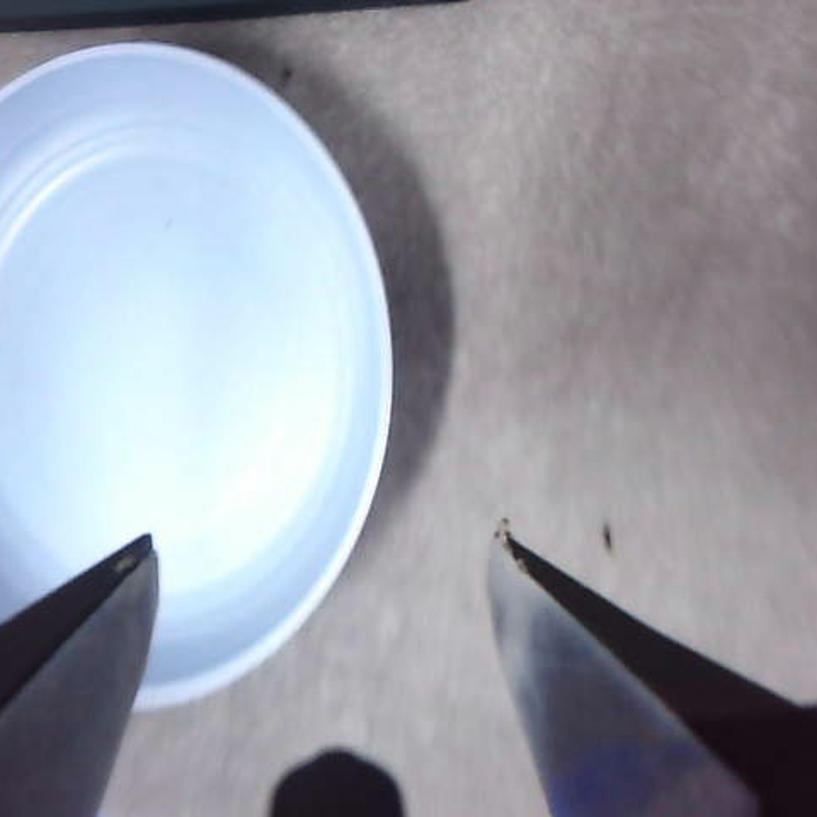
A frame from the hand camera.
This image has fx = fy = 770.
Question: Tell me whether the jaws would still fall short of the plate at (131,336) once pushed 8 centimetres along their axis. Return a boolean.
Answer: true

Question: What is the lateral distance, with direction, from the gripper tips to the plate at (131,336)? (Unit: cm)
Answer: left 6.6 centimetres

